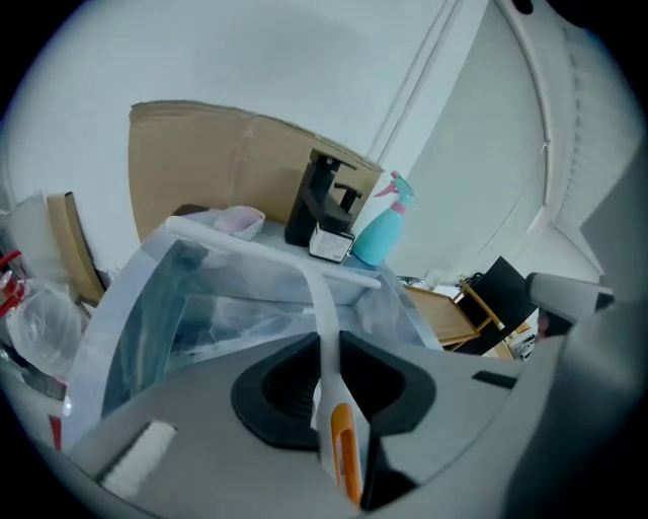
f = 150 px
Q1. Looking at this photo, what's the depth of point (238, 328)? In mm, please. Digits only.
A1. 245

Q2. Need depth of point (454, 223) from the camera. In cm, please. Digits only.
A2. 83.1

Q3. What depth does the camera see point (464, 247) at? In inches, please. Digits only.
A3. 42.0

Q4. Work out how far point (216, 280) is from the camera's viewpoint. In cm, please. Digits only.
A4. 24.8

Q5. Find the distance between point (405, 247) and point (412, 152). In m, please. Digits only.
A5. 0.627

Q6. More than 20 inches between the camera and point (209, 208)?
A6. no

